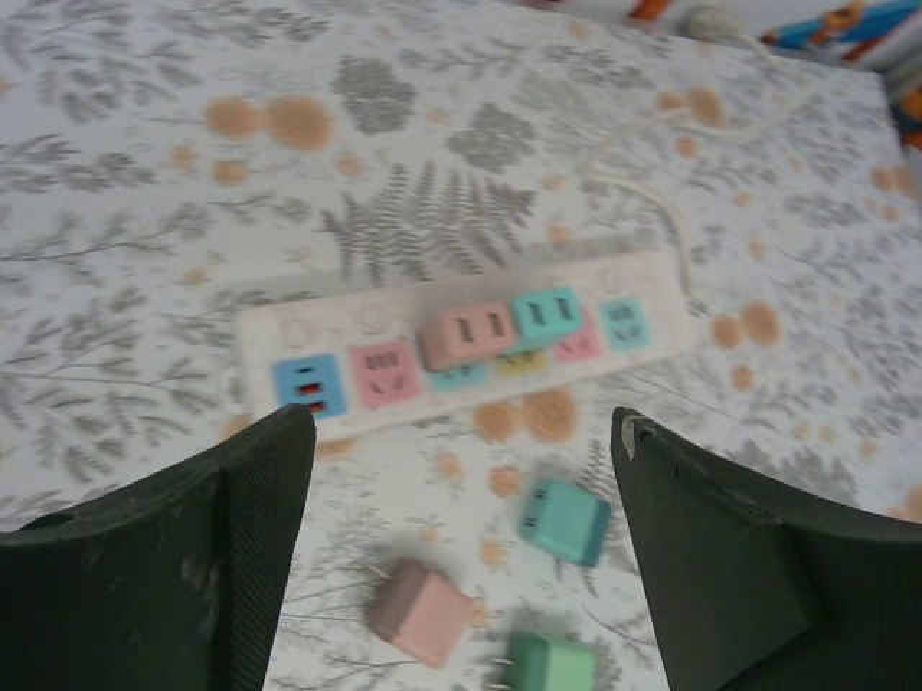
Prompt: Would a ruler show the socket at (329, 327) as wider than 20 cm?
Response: no

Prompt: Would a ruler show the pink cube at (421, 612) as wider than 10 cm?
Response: no

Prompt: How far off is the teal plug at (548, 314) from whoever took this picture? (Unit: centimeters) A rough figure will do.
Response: 31 cm

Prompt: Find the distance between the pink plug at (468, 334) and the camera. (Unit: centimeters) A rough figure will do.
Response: 29 cm

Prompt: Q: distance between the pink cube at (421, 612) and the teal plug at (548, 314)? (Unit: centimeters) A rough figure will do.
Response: 17 cm

